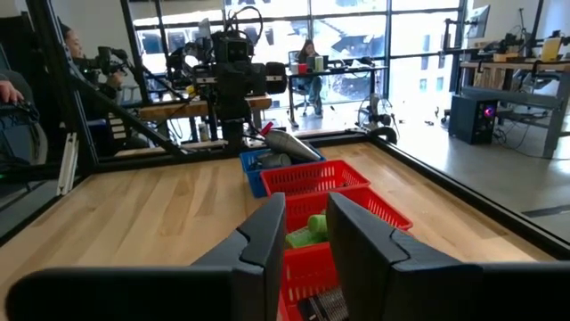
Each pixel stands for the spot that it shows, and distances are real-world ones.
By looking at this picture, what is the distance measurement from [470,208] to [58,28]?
2.798 feet

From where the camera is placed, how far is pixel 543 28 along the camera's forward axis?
2.881 m

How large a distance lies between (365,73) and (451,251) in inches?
142.19

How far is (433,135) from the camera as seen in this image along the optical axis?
335.5 centimetres

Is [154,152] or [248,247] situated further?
[154,152]

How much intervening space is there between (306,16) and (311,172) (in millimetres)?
3435

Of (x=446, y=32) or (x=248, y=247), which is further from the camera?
(x=446, y=32)

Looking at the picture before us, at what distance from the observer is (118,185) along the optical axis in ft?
2.036

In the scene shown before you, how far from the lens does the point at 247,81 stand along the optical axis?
0.529 meters

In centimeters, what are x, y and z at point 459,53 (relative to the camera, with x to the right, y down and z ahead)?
(213.8, -129.9, 349.1)

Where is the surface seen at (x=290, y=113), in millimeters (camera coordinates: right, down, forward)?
(92, -579, 3569)

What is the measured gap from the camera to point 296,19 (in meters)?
3.470

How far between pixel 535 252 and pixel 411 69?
150.81 inches

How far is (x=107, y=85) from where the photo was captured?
5.610ft

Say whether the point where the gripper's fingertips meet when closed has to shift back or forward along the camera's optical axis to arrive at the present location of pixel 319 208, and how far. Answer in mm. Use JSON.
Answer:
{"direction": "forward", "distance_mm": 307}

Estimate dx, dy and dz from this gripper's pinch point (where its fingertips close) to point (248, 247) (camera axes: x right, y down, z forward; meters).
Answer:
(-0.018, 0.001, -0.044)

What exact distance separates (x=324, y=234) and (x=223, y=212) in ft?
0.650

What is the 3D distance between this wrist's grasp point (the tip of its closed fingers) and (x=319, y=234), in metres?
0.253

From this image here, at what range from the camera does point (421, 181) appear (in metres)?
0.539

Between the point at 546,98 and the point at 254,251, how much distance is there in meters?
3.411

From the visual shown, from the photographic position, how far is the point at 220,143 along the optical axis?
0.773 m

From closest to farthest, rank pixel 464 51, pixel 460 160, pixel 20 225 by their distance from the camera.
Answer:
1. pixel 20 225
2. pixel 460 160
3. pixel 464 51

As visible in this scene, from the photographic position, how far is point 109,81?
1755mm

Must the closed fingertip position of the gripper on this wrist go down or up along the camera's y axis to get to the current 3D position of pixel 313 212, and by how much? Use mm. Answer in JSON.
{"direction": "down", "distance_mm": 55}

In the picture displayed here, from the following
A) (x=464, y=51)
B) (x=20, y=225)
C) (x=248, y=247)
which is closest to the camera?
(x=248, y=247)

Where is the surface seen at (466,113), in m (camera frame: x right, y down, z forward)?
(1.933, -0.498, 3.036)

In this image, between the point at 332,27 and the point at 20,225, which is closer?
the point at 20,225
